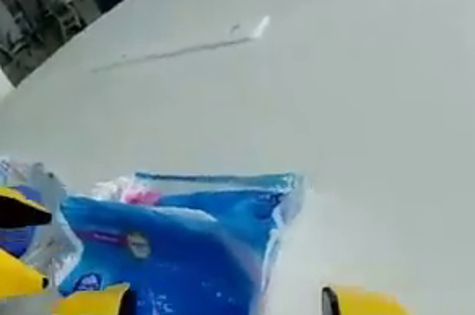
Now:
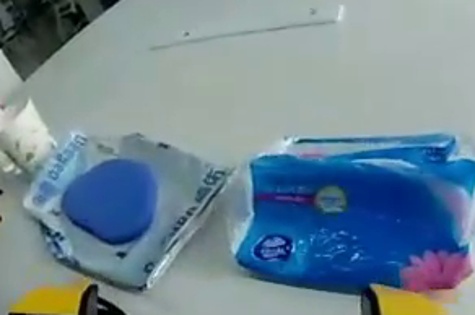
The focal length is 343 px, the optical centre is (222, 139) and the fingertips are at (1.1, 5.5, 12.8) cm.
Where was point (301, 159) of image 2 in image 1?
[104, 203]
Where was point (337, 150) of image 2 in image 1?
[174, 189]
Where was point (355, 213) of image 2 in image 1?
[158, 263]
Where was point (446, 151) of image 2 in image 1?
[284, 198]
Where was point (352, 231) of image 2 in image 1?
[156, 281]
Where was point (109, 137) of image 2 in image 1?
[25, 163]
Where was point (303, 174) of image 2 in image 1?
[105, 217]
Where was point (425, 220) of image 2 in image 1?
[219, 278]
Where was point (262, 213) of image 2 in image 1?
[89, 250]
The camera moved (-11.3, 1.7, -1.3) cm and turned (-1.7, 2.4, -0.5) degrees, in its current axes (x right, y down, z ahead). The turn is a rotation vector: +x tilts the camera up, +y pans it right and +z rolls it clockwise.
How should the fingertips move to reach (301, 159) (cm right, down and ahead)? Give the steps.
In image 1: (104, 203)
Lens distortion: small
With the camera's turn undone = (104, 203) rotated by (1.7, -2.4, 0.5) degrees = (88, 192)
Parallax in x = 88 − 301 = -213 px
Pixels from centre = 88 − 222 = -134 px
Depth = (focal length × move right − pixels from centre × move ahead) ÷ parallax = (343 × (-11.3) − (-134) × (-1.3)) ÷ (-213) = (-3875.9 − 174.2) ÷ (-213) = -4050.1 ÷ (-213) = 19.0 cm
Right of the camera ≈ 4.5 cm
Down from the camera ≈ 1.2 cm
Offset = (right, down, depth) − fingertips = (4.5, 1.2, 19.0) − (1.1, 5.5, 12.8) = (3.4, -4.3, 6.2) cm
Between the fingers? no
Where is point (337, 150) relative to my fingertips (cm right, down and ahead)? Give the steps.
In image 1: (174, 189)
Lens distortion: small
With the camera's turn undone = (174, 189) rotated by (1.7, -2.4, 0.5) degrees = (159, 178)
Parallax in x = 159 − 337 = -178 px
Pixels from centre = 159 − 222 = -63 px
Depth = (focal length × move right − pixels from centre × move ahead) ÷ parallax = (343 × (-11.3) − (-63) × (-1.3)) ÷ (-178) = (-3875.9 − 81.9) ÷ (-178) = -3957.8 ÷ (-178) = 22.2 cm
Right of the camera ≈ 7.8 cm
Down from the camera ≈ 0.7 cm
Offset = (right, down, depth) − fingertips = (7.8, 0.7, 22.2) − (1.1, 5.5, 12.8) = (6.7, -4.8, 9.4) cm
Between the fingers? no
